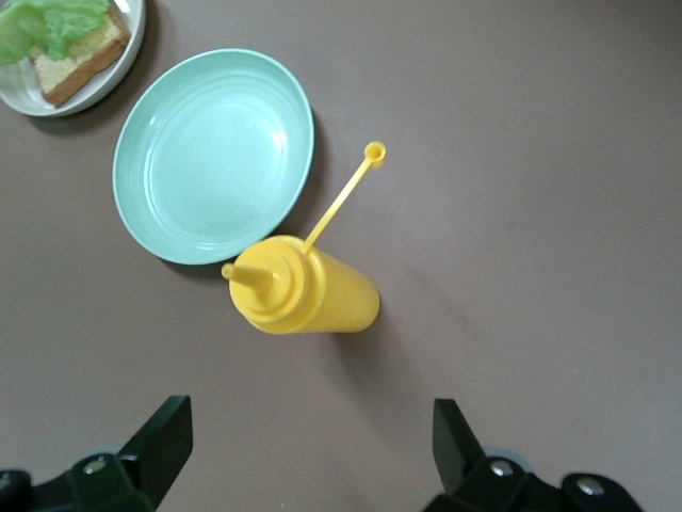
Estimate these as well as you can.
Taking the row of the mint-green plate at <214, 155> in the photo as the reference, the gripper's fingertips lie below it.
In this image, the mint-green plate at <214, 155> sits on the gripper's left.
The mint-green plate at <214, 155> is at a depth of 0.381 meters.
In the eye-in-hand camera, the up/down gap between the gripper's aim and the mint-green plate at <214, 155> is 0.129 meters up.
